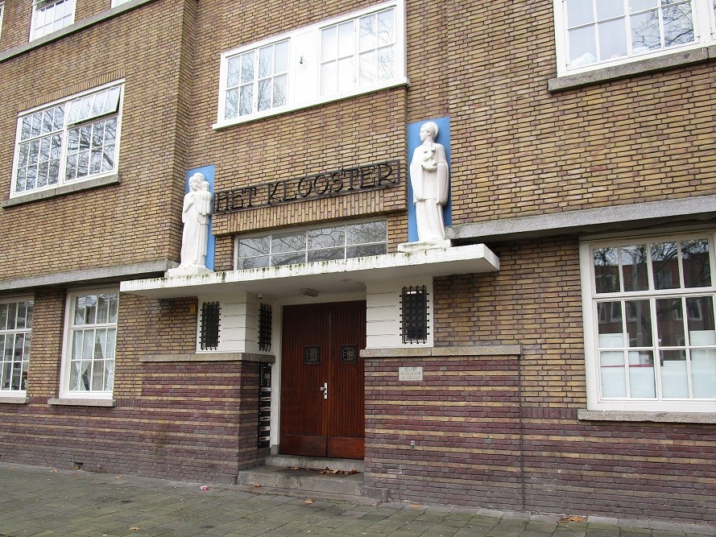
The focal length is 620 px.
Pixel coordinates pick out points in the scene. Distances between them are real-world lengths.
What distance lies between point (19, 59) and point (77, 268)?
18.0ft

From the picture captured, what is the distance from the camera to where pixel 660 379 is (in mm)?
7016

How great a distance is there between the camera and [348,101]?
30.9ft

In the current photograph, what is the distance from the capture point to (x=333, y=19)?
9.83 m

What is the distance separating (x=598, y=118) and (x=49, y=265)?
387 inches

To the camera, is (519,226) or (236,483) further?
(236,483)

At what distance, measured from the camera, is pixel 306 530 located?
6.79 metres

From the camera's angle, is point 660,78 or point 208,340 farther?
point 208,340

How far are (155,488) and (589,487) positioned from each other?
609 centimetres

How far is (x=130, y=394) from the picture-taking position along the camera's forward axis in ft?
34.2

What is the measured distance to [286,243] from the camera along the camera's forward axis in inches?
385

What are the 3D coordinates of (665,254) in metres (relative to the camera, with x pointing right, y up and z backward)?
(3.57, 0.17, -7.19)

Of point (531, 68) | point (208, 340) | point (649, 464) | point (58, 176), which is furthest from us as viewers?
point (58, 176)

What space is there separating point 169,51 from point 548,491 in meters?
9.46

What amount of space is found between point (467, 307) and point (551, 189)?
1.80 metres

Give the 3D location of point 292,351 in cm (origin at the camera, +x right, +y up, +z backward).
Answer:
(-108, -137, -1023)

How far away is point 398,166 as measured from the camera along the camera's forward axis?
28.6 feet

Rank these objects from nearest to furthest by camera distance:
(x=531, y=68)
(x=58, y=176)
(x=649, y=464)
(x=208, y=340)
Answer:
1. (x=649, y=464)
2. (x=531, y=68)
3. (x=208, y=340)
4. (x=58, y=176)

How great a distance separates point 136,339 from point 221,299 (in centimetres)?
189

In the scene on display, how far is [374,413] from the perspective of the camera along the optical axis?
27.3 ft

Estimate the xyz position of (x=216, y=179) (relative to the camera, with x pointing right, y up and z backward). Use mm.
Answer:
(-2394, 1496, -10424)

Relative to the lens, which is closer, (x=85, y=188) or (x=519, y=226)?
(x=519, y=226)

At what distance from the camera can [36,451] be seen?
11294mm
